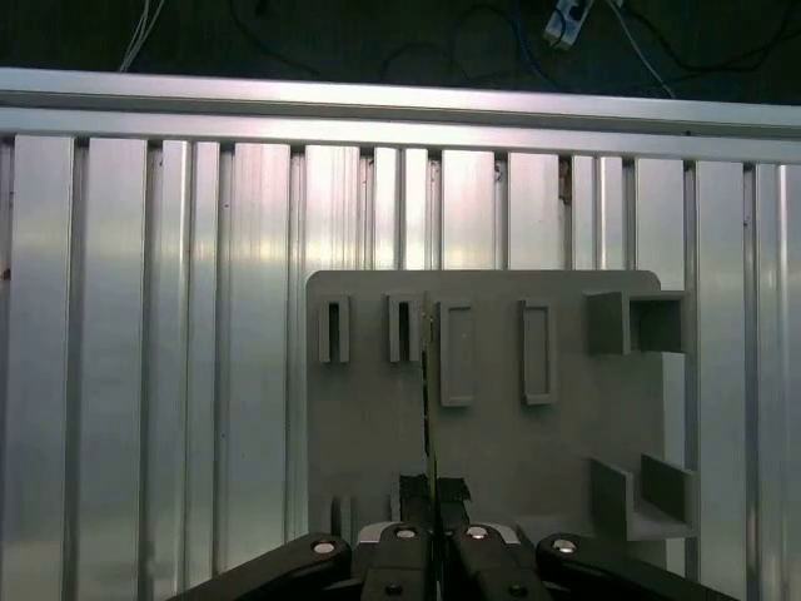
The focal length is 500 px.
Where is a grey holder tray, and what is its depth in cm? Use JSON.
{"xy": [546, 362], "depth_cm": 27.6}
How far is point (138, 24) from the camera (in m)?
1.08
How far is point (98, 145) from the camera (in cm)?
27.6
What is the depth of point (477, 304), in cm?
28.1
